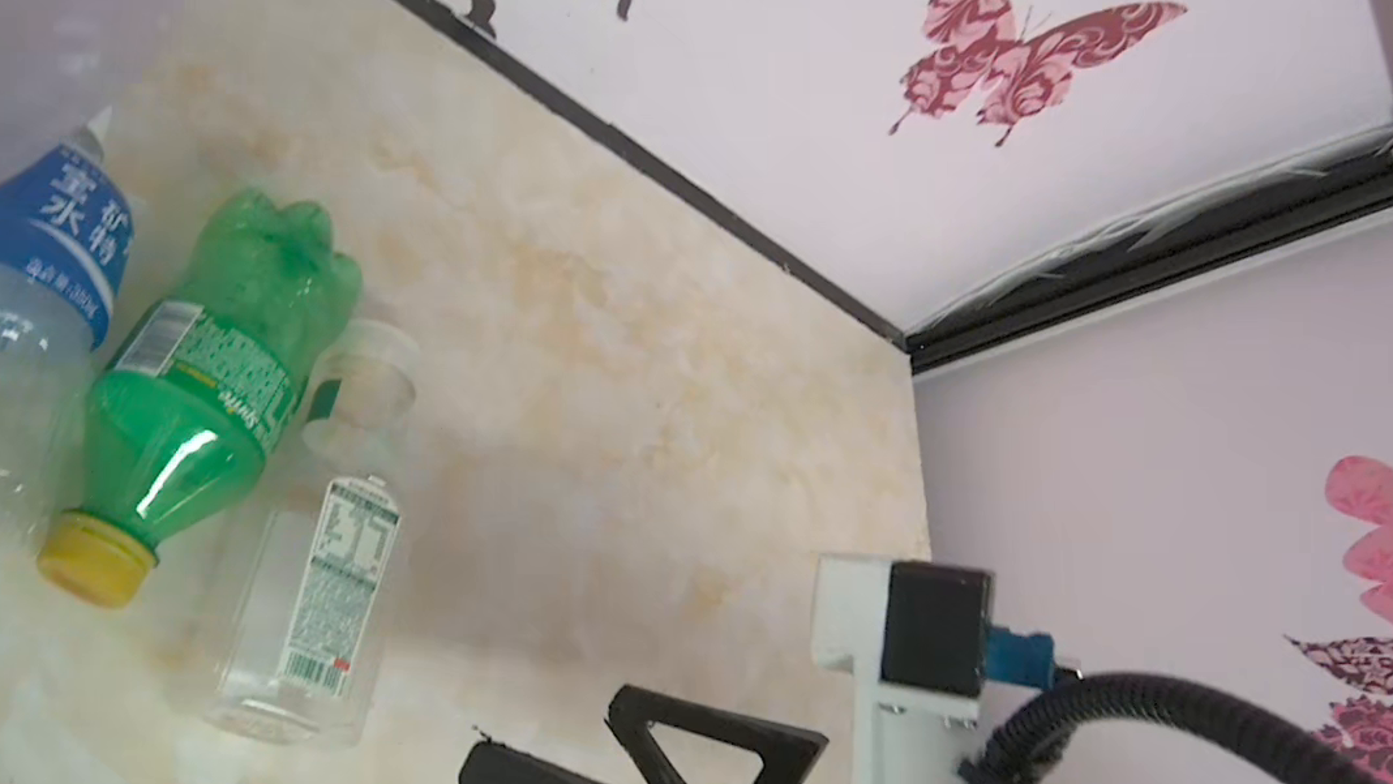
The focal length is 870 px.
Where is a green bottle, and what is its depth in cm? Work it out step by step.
Pixel: (188, 397)
Opposite edges: (64, 589), (328, 218)
Apparent size = sqrt((328 - 64)^2 + (589 - 218)^2) = 455 px
Real size: about 16.2 cm
Distance = focal length * real size / apparent size = 870 * 16.2 / 455 = 31.0 cm
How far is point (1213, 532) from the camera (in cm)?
70.4
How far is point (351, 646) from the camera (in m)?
0.318
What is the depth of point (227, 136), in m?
0.389
